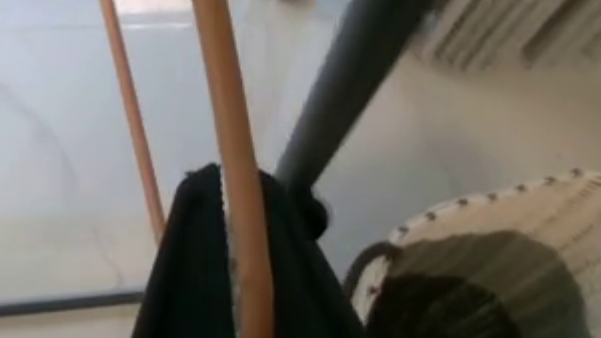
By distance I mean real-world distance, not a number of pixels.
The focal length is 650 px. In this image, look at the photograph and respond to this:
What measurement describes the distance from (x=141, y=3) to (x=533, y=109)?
73.3cm

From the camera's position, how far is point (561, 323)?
34.29 inches

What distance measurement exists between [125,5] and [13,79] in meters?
0.250

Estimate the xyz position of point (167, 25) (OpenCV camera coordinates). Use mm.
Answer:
(-243, -263, 1170)

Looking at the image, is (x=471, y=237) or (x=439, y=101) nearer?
(x=471, y=237)

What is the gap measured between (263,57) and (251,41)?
0.041m

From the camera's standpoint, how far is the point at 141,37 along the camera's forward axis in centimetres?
115.5

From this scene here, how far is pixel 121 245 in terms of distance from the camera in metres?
1.040

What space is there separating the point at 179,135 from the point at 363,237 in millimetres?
359

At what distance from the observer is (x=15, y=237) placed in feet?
3.303

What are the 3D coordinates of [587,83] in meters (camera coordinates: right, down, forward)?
(0.511, -0.154, 1.301)

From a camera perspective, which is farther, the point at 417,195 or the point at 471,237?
the point at 417,195

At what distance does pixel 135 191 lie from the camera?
107.2 cm

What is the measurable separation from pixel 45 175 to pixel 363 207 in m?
0.546

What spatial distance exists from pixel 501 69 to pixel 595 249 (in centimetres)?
53.6

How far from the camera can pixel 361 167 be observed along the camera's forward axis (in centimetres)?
116.5

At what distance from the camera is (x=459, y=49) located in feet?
3.990

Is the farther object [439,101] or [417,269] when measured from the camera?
[439,101]

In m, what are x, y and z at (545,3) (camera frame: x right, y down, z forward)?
(0.371, -0.256, 1.105)

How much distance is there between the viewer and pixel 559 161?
48.93 inches

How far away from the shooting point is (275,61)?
1.191m
